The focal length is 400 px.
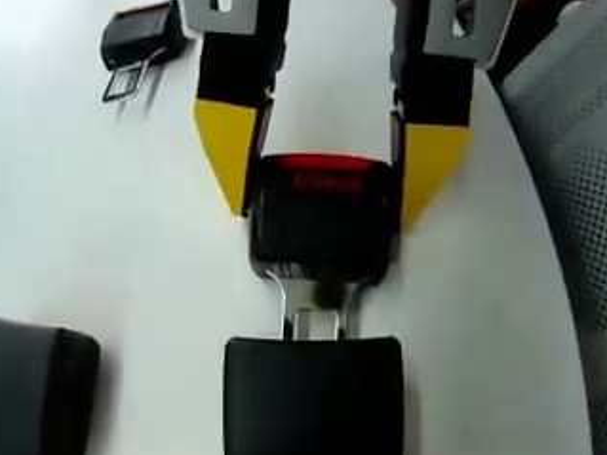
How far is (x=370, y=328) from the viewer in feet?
0.45

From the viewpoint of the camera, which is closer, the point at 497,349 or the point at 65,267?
the point at 497,349

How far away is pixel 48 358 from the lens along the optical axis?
0.11 metres

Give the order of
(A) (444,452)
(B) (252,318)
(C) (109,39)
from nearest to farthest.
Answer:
1. (A) (444,452)
2. (B) (252,318)
3. (C) (109,39)

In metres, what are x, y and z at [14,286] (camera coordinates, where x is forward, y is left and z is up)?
(0.153, 0.136, -0.021)

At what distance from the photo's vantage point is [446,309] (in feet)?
0.46

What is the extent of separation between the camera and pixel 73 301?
0.15 m

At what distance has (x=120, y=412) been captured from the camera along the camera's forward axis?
4.93 inches

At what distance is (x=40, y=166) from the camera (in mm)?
188

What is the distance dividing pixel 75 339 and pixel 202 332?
0.05 m

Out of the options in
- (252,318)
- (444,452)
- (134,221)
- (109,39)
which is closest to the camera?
(444,452)

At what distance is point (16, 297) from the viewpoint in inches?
5.91

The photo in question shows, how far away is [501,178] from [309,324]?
11.2 cm

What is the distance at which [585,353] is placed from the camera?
0.482 ft

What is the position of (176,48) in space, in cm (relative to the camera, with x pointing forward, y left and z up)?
(21.8, 7.5, 11.0)

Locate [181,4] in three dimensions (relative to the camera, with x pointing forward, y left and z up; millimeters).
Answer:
(107, 36, 70)

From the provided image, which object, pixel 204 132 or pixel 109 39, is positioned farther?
pixel 109 39

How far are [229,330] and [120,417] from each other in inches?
2.09

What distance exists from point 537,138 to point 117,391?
0.23 metres

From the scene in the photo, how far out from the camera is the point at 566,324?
135 mm

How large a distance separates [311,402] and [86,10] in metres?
0.36

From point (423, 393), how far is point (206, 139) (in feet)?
0.37

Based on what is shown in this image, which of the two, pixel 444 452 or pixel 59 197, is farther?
pixel 59 197
